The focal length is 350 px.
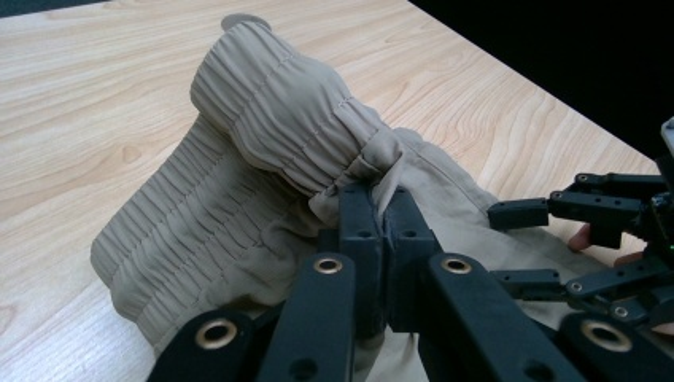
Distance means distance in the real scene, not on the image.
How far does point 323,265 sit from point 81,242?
0.18 m

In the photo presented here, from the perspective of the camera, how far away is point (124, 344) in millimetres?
168

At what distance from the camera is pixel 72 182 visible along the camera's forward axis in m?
0.21

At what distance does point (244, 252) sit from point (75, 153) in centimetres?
17.2

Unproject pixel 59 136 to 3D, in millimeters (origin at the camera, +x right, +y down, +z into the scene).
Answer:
(-185, -37, 228)

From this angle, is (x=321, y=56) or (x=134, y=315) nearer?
(x=134, y=315)

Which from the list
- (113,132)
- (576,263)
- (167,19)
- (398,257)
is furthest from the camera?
(167,19)

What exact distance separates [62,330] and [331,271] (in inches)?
6.71

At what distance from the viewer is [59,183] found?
208 millimetres

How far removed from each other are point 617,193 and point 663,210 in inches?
1.15

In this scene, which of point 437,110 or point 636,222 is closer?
point 636,222

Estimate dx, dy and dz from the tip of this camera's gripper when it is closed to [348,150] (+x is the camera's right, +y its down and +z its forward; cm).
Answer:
(-0.6, -2.0, -0.8)

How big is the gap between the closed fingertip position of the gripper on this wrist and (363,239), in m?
0.04

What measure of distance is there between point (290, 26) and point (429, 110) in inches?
6.94

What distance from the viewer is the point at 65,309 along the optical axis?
170 millimetres

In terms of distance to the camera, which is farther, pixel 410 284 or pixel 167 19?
pixel 167 19

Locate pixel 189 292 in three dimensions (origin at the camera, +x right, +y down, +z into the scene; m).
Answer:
(-0.054, 0.037, 0.126)

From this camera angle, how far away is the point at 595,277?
7.64 inches

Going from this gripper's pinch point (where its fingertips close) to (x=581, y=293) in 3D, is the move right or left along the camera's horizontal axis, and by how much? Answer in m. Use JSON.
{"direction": "right", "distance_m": 0.126}

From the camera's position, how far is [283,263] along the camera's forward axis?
131mm

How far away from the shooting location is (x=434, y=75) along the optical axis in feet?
1.25

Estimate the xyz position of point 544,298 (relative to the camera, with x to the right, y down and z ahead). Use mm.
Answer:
(127, 65, 209)

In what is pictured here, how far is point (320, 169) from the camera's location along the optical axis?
0.11m

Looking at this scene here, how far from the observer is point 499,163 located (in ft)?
1.05

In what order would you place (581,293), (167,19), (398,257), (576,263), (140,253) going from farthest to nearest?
(167,19)
(576,263)
(581,293)
(140,253)
(398,257)

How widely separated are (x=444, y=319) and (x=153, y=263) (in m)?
0.11

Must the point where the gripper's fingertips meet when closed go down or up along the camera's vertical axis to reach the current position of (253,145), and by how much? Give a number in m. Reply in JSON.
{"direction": "up", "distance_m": 0.021}
